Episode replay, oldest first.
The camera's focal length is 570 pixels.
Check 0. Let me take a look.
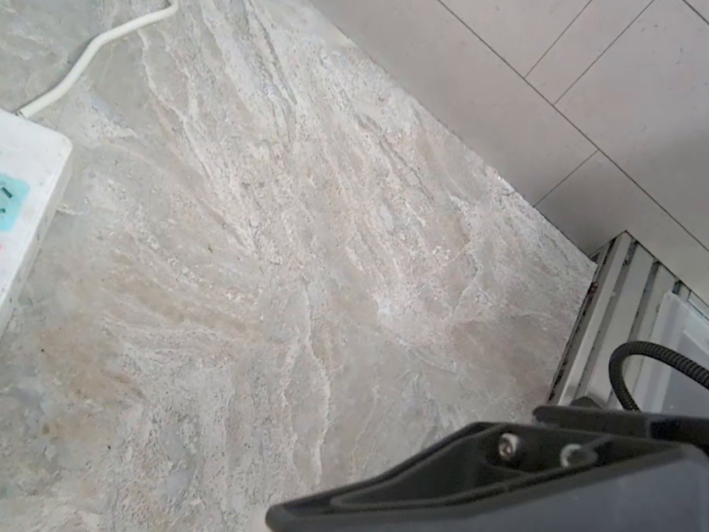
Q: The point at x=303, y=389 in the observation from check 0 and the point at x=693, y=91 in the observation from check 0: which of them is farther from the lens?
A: The point at x=693, y=91 in the observation from check 0
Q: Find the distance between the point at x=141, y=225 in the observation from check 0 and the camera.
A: About 14.9 inches
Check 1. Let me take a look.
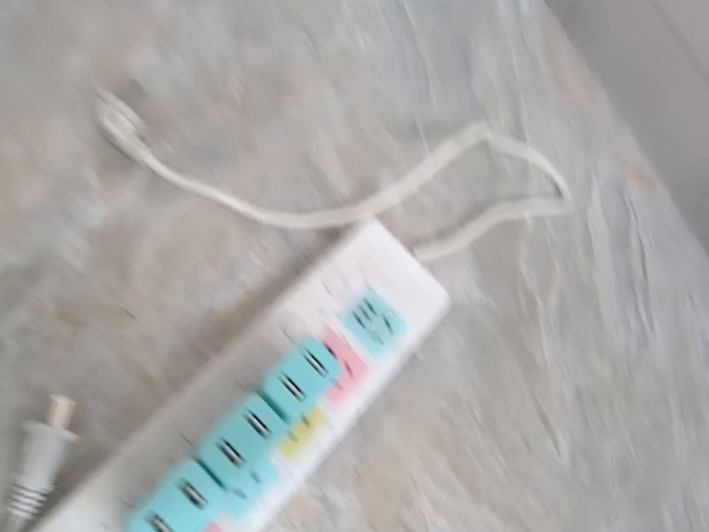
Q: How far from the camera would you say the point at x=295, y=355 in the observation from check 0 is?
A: About 15.2 inches
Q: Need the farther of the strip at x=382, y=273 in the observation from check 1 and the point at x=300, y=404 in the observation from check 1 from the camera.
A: The strip at x=382, y=273 in the observation from check 1
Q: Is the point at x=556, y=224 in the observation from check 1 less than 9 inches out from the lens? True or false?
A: False
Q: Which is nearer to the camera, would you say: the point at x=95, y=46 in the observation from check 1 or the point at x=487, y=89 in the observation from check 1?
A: The point at x=95, y=46 in the observation from check 1
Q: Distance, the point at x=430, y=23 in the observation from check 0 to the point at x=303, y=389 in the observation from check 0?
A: About 15.6 inches
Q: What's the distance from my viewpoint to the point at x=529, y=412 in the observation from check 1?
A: About 16.1 inches
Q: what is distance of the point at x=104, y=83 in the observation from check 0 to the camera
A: About 16.5 inches
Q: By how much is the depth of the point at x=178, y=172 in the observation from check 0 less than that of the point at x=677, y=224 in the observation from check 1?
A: 6.1 inches
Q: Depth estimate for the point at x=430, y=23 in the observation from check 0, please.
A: About 24.0 inches
